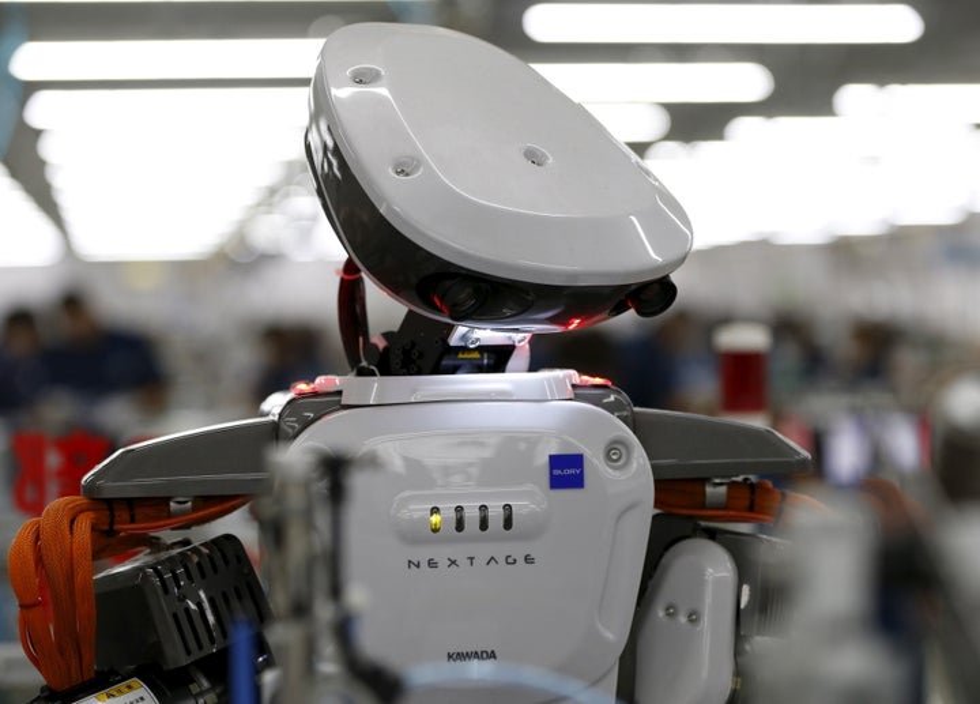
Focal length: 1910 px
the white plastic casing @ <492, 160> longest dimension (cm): 35
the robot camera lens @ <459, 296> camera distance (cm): 159
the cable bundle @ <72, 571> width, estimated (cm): 8
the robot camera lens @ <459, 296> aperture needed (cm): 5
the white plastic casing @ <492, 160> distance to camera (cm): 162
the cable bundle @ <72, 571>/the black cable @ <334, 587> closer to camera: black cable
